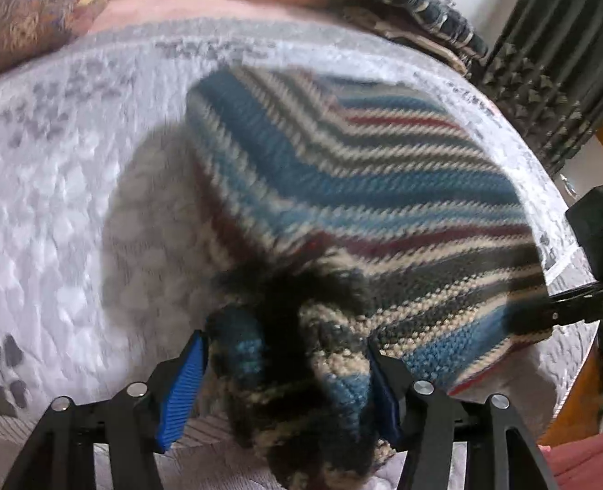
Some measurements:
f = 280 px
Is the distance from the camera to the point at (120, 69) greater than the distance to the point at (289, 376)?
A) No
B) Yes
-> B
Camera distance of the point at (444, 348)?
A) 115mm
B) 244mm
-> A
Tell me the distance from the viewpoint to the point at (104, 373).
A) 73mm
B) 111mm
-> B
